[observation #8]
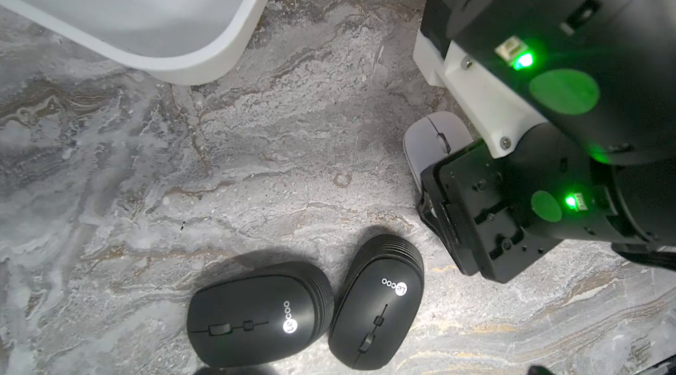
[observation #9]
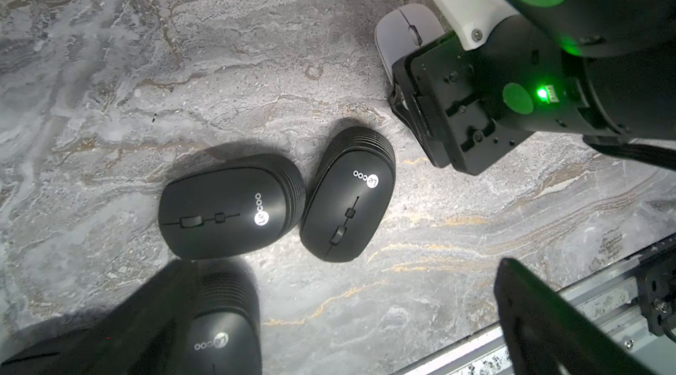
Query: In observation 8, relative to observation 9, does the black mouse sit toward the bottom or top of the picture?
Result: Bottom
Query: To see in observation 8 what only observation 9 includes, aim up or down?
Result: Down
